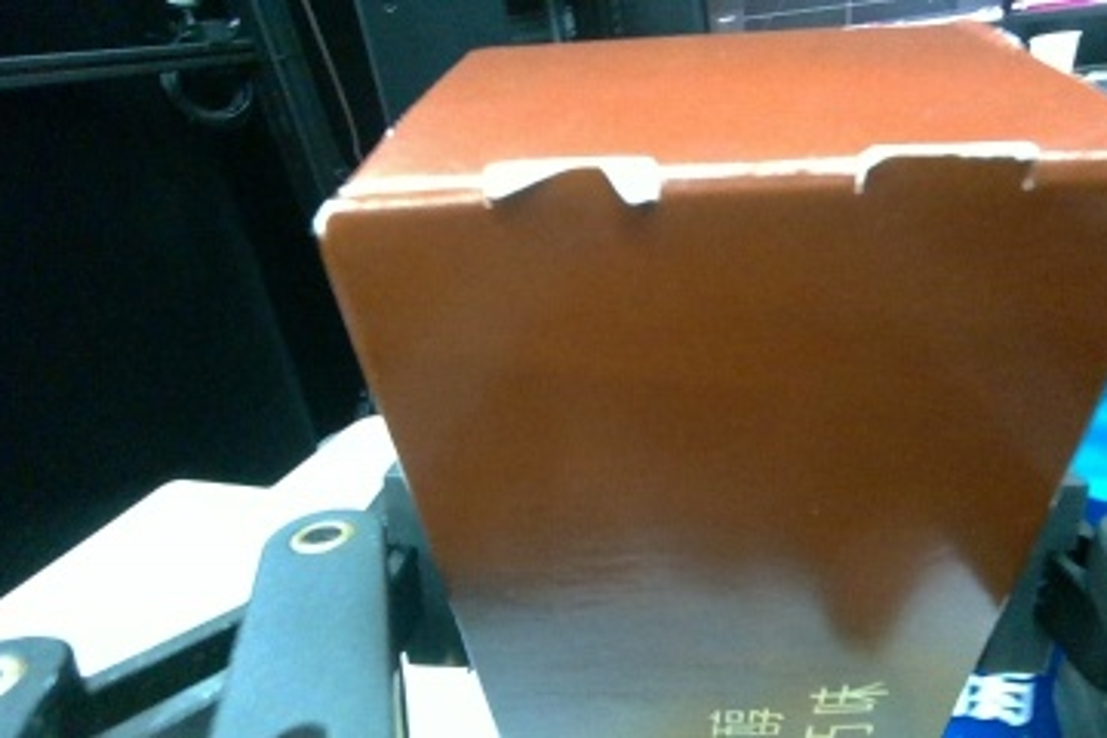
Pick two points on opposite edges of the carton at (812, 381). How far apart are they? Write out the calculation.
Real size ≈ 6.0 cm
Opposite edges: (370, 381), (1105, 381)
Apparent size = 1105 - 370 = 735 px
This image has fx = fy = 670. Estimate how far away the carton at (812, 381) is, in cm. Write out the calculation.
Depth = focal length × real size / apparent size = 670 × 6.0 / 735 = 5.5 cm
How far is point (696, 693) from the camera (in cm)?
8.2
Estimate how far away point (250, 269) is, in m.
1.434
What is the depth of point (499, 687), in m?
0.081
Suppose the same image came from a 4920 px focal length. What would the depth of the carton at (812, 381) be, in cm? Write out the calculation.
Depth = focal length × real size / apparent size = 4920 × 6.0 / 735 = 40.2 cm
